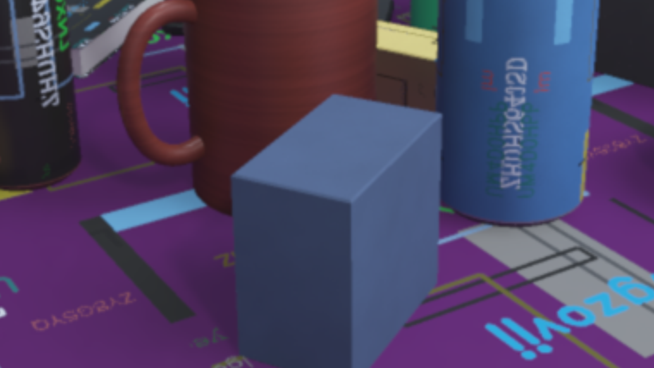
I want to know how far the can at (11,36) is from the camera.

54.4 centimeters

From the camera, how far is the mug at (259,42)?

51.6 centimeters

what depth is pixel (307,147) at

44.8 centimeters

depth of pixel (157,19)

51.8 centimeters

